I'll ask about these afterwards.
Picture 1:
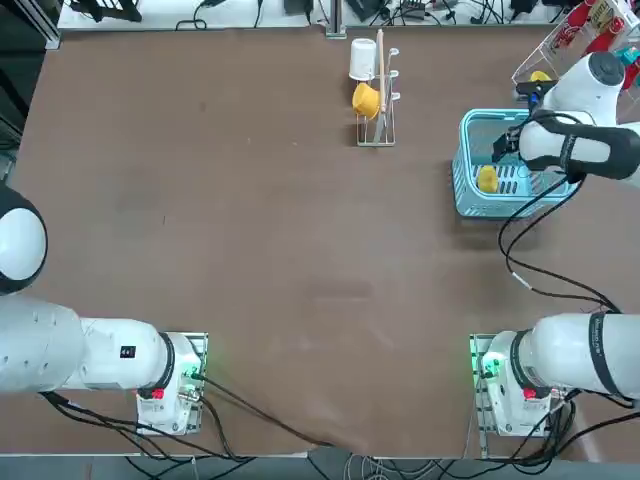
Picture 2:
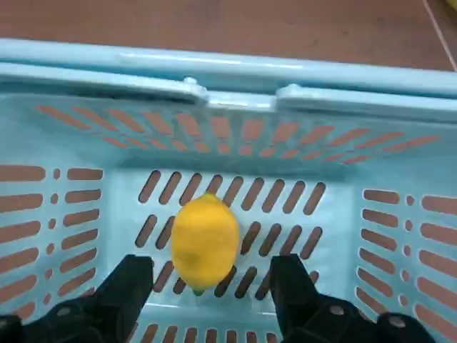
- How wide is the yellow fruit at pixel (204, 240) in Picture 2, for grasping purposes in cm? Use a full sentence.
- In reality, the yellow fruit at pixel (204, 240) in Picture 2 is 7.1 cm wide.
